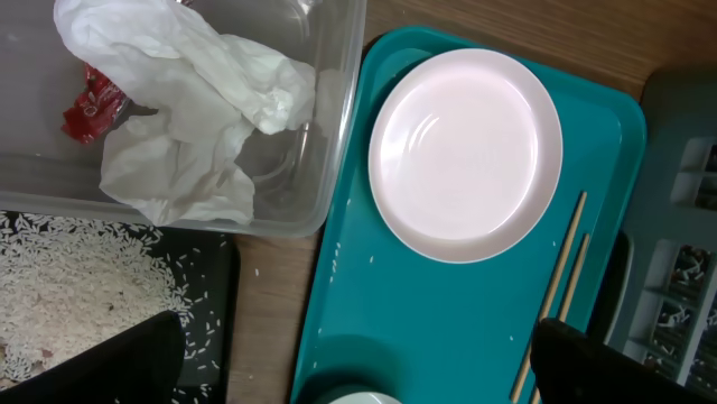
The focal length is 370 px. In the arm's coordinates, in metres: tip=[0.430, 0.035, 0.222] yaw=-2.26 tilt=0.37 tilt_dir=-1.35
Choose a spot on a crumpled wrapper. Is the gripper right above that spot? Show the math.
Crumpled wrapper: pixel (192, 101)
Where the gripper would land: (308, 226)
Gap right in the image ≈ -0.069 m
Gap up in the image ≈ 0.074 m
Image right, in the arm's axes = (cos(yaw), sin(yaw)) = (cos(-2.26), sin(-2.26)) = (-0.636, -0.772)
Image up, in the arm's axes = (-sin(yaw), cos(yaw)) = (0.772, -0.636)
Move = gap right × image right + gap up × image up = -0.069 × (-0.636, -0.772) + 0.074 × (0.772, -0.636) = (0.101, 0.006) m
Goal = tip + move = (0.430, 0.035) + (0.101, 0.006) = (0.531, 0.041) m
Length of the move = √(0.101² + 0.006²) = 0.101 m
Lined up (within 0.02 m)? 0.101 ≥ 0.02, so no
